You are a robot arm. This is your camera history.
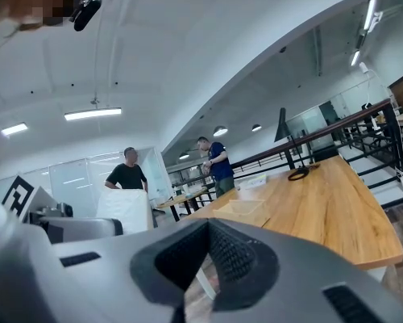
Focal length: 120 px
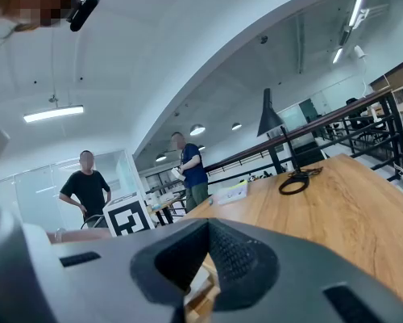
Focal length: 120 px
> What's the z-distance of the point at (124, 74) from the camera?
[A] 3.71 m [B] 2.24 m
B
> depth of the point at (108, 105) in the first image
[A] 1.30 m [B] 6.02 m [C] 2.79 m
C
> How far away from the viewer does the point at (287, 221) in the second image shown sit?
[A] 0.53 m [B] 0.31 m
B
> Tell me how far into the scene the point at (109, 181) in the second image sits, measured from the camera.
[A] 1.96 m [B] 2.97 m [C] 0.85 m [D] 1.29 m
B
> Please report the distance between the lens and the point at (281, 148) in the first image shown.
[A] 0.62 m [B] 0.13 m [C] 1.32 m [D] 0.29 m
C
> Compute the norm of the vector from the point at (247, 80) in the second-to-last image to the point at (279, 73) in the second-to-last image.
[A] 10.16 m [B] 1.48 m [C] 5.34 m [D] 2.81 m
B
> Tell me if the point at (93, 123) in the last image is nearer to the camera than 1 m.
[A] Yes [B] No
B
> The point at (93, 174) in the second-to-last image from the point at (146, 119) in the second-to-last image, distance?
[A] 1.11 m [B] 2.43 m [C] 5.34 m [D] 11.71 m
B
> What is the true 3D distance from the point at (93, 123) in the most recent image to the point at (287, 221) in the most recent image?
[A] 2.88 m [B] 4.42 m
B
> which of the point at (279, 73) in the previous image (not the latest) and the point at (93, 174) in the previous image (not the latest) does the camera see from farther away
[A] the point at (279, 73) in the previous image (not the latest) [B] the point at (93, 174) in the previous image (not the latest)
A
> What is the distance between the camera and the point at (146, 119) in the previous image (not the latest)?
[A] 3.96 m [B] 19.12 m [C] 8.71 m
A
